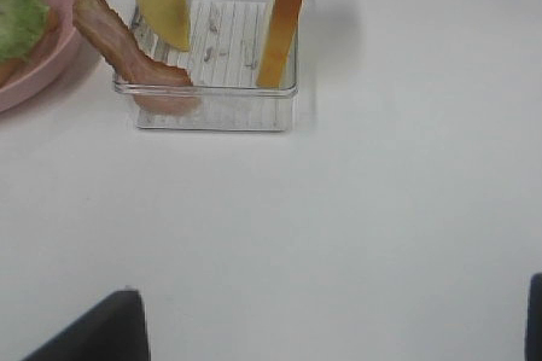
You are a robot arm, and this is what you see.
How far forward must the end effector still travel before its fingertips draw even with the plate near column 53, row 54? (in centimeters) 37.2 centimeters.
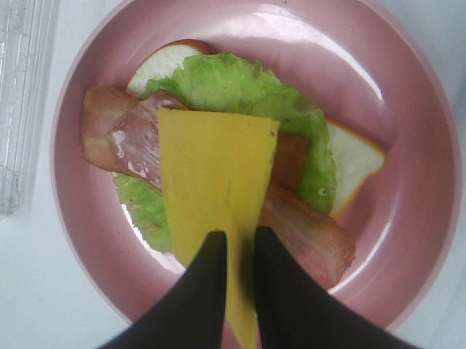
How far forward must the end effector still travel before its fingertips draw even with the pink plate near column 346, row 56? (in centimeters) 7.7 centimeters.
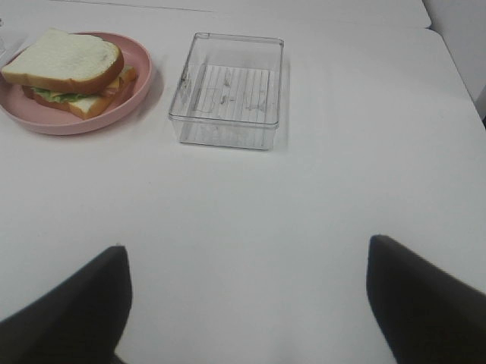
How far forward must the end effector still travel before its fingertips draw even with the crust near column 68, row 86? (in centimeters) 38.0 centimeters.
